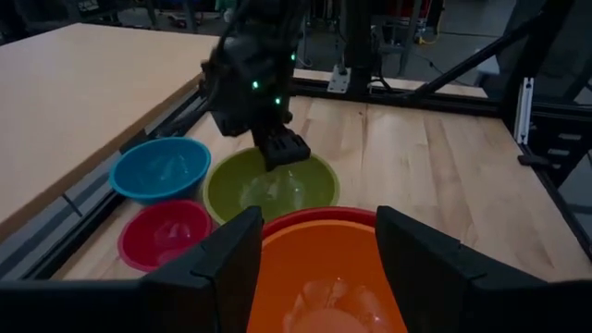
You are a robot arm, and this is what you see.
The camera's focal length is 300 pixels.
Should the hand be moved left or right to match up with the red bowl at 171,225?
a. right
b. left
b
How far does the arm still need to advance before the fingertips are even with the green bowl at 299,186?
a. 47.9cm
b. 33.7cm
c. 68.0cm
b
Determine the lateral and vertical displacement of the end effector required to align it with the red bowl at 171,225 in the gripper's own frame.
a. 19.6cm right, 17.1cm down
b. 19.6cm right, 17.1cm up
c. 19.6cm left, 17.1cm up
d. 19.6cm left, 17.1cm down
d
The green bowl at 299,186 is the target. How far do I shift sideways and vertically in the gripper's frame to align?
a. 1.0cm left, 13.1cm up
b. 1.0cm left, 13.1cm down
b
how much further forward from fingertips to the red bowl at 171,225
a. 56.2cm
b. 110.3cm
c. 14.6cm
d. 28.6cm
d
